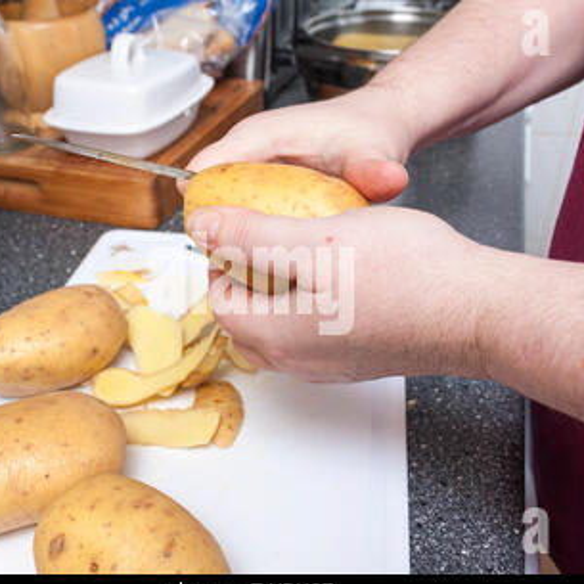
Find the true width of the white butter dish. Answer in a sentence.
=> It measures about 14.0 centimeters.
As seen in the photo, which lies farther from the camera: the raw potato at <2, 466> or the white butter dish? Answer in a sentence.
=> That would be the white butter dish.
